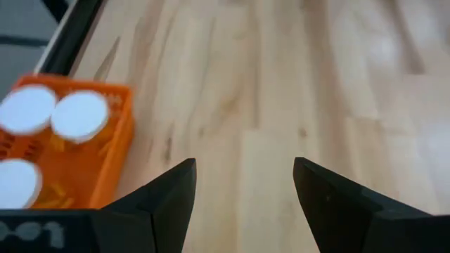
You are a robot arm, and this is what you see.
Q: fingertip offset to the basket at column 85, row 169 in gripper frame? Left 15.9cm, down 6.5cm, forward 11.1cm.
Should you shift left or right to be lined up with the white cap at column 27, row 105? Left.
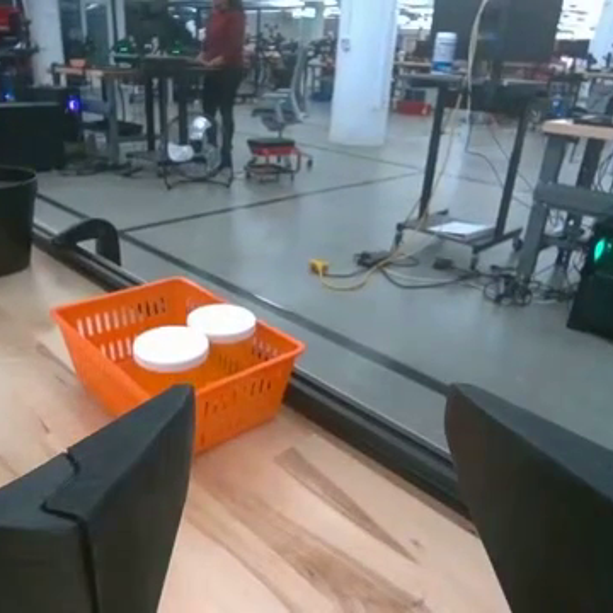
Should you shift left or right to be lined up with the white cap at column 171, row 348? Left.
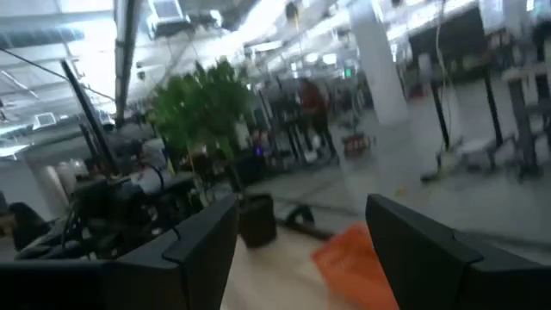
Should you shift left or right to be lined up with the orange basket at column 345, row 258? Right.
